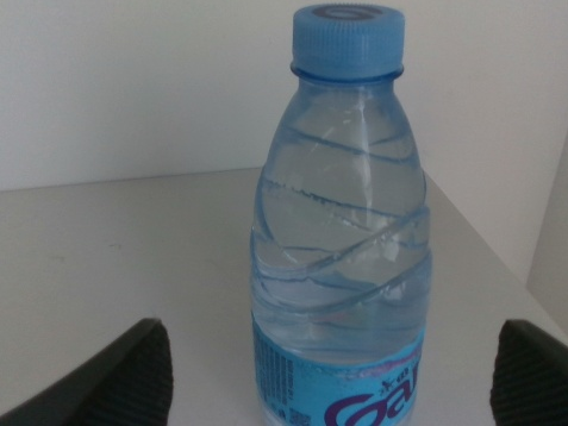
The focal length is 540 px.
Operator: Which is nearer to the fingers' tips: the bottle or the blue cap?
Robot: bottle
